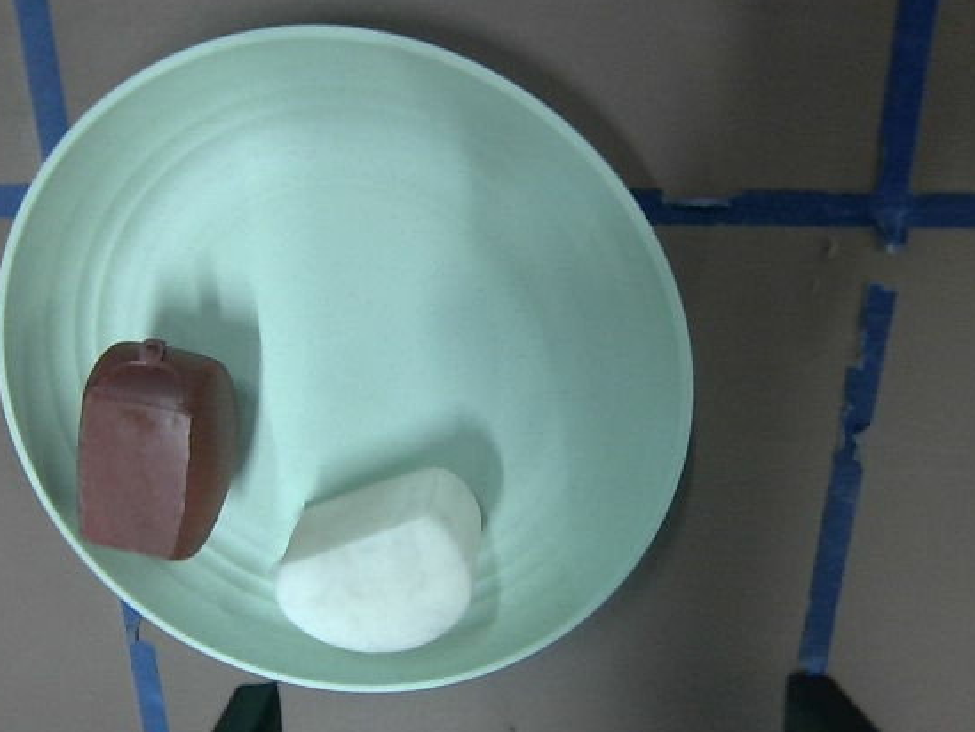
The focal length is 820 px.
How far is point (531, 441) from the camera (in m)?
0.258
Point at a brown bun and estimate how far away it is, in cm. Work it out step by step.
Position in the image: (157, 448)
Edge pixels: (158, 340), (158, 556)
Size in the image = 556 - 340 = 216 px
Real size ≈ 6.2 cm
Distance from the camera = focal length × real size / size in the image = 820 × 6.2 / 216 = 23.5 cm
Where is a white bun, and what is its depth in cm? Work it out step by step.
Position in the image: (379, 558)
Edge pixels: (278, 600), (482, 539)
Size in the image = √((482 - 278)² + (600 - 539)²) = 213 px
Real size ≈ 6.3 cm
Distance from the camera = focal length × real size / size in the image = 820 × 6.3 / 213 = 24.3 cm
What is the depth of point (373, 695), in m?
0.305
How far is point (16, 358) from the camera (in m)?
0.237
